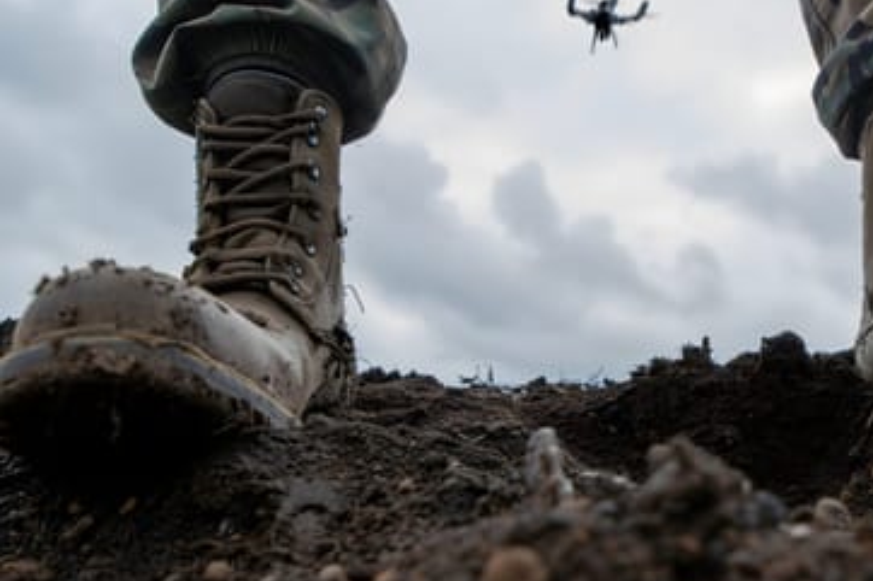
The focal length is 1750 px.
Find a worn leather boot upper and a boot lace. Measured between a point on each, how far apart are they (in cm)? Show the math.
Worn leather boot upper: pixel (276, 227), depth ≈ 102.9 cm
Boot lace: pixel (256, 201), depth ≈ 103.4 cm
Gap across the image ≈ 2.0 cm
Depth gap = 103.4 − 102.9 = 0.5 cm
Total distance = √(gap across the image² + depth gap²) = √(2.0² + 0.5²) = 2.1 cm
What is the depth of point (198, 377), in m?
0.867
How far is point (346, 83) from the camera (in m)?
1.086
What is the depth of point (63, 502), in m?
0.885
